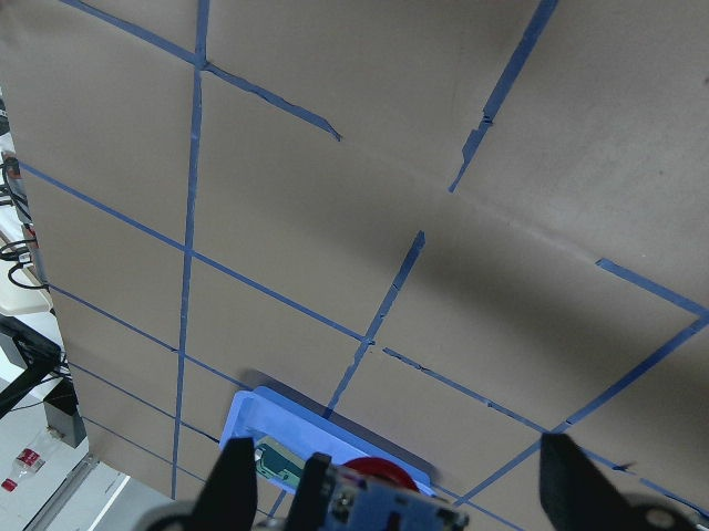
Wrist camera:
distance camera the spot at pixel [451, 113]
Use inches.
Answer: About 15.4 inches.
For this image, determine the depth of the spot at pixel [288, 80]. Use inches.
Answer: About 16.7 inches.
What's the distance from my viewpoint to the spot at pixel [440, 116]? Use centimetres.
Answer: It's 39.7 centimetres away.
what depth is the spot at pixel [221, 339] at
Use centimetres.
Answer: Maybe 72.2 centimetres.
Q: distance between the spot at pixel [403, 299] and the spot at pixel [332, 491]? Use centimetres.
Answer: Estimated: 38.7 centimetres.
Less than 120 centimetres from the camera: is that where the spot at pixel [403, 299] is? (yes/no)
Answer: Yes
